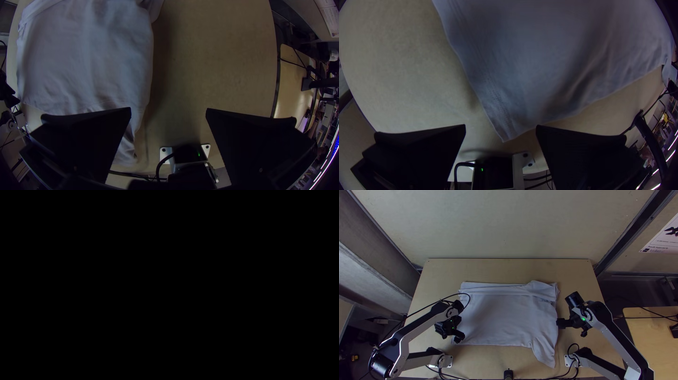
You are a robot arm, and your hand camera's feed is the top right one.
Operator: Quick one: depth of the t-shirt at pixel (536,59)?
Robot: 9.7 centimetres
Operator: Give the depth of pixel (432,61) relative to the camera.
Robot: 9.5 centimetres
Operator: Which is the far one, pixel (560,176) or pixel (546,83)?
Robot: Pixel (546,83)
Operator: Tell me how far into the scene pixel (570,83) sits, measured from the camera.
Robot: 10.7 centimetres
Operator: How far away from the viewer does pixel (553,72) sit?
Robot: 10.2 centimetres
Operator: Tell me the distance from the viewpoint to pixel (553,48).
Robot: 9.1 centimetres
